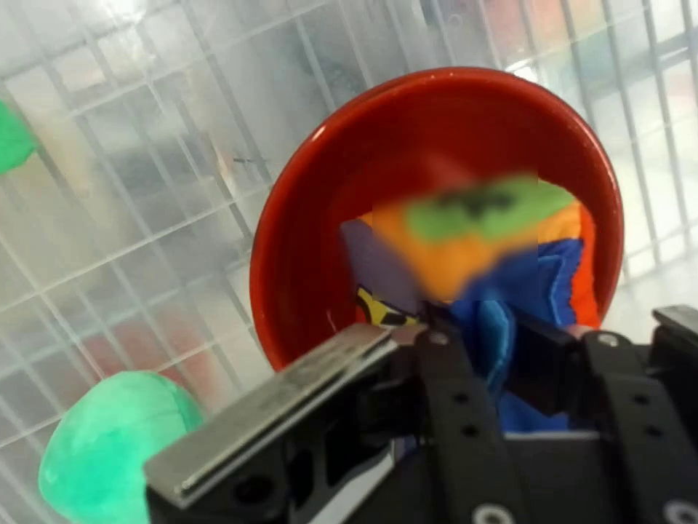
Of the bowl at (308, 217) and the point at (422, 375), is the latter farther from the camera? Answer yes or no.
no
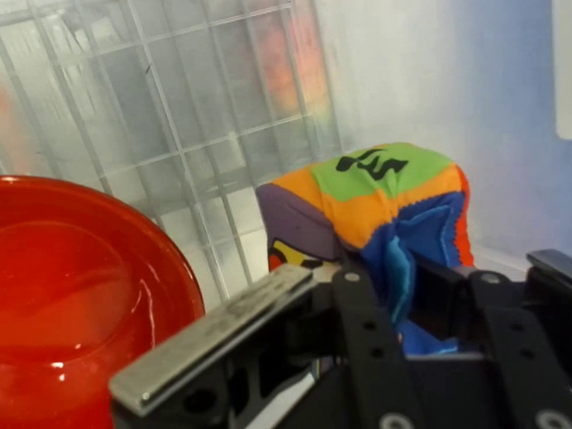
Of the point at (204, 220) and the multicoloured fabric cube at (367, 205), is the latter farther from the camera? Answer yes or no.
no
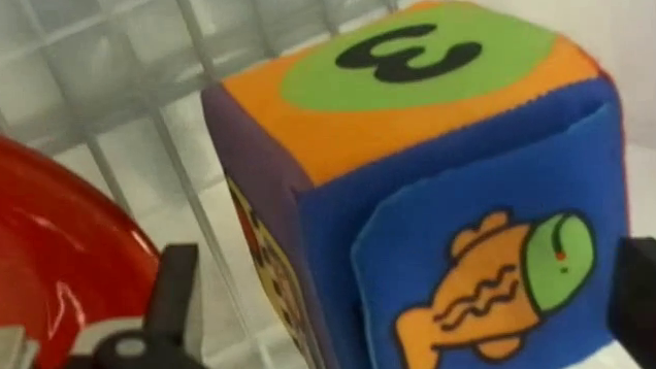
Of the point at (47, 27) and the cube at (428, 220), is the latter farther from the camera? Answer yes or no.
no
